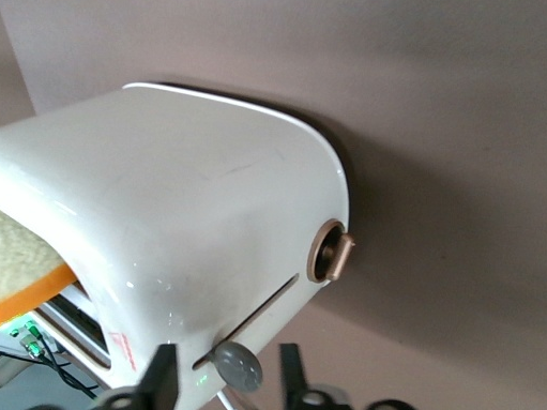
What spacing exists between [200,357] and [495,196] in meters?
0.166

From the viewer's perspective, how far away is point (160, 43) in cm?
31.1

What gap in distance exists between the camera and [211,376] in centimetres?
18.9

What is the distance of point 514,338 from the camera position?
0.243 m

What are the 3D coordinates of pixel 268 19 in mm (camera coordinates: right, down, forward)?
(-3, -111, 249)

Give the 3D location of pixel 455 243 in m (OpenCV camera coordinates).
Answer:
(0.104, 0.022, 0.240)

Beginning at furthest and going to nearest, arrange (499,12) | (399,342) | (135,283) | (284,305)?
1. (399,342)
2. (284,305)
3. (499,12)
4. (135,283)

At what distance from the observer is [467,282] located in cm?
24.5

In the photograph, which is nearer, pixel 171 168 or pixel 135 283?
pixel 135 283

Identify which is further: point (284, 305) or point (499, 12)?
point (284, 305)

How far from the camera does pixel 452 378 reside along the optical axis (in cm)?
28.3

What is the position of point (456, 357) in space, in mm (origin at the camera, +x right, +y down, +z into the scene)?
(120, 100, 273)

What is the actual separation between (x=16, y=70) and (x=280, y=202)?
16.80 inches

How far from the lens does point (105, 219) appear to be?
166mm

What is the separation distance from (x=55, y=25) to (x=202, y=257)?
33.5 centimetres

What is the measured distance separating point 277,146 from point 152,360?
0.433ft

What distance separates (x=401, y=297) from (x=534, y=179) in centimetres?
11.4

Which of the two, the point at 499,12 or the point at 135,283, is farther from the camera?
the point at 499,12

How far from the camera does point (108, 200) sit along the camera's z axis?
173 millimetres

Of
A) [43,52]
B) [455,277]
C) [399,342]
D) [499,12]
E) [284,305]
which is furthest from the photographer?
[43,52]

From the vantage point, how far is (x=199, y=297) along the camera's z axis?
171 mm

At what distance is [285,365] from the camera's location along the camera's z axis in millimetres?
129

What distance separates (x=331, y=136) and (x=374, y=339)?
15.9 cm
